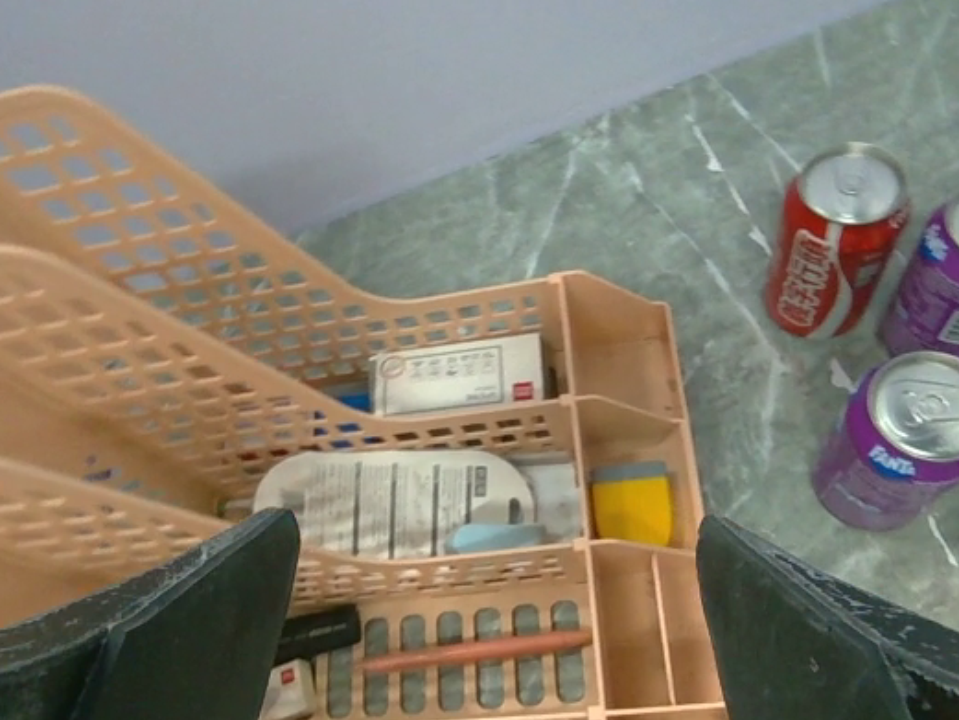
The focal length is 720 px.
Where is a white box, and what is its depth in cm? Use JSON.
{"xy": [486, 371], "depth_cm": 46.5}
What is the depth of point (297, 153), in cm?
54.1
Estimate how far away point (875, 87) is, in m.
0.538
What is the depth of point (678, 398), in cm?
43.5
